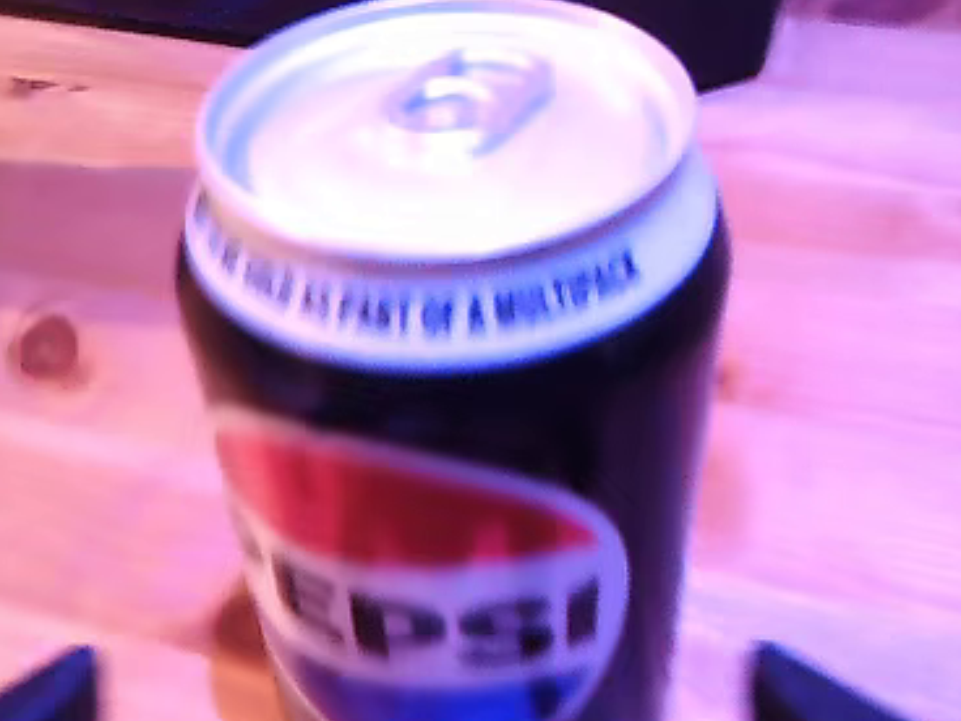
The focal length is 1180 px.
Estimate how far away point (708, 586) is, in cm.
22.5
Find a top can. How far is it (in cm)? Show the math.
Pixel: (450, 126)
Edges: (199, 129), (690, 129)
Size in pixels = 690 - 199 = 491 px
Actual size ~ 5.3 cm
Depth = focal length * actual size / size in pixels = 1180 * 5.3 / 491 = 12.7 cm
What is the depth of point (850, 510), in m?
0.236
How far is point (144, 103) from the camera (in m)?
0.382
